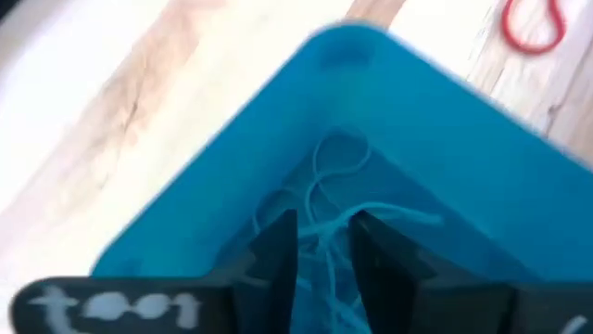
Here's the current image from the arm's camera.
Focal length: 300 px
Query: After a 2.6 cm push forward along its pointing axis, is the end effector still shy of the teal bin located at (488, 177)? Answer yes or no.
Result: No.
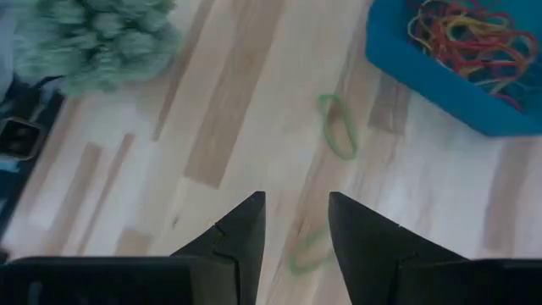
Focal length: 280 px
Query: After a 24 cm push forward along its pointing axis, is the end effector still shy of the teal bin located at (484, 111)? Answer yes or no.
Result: No.
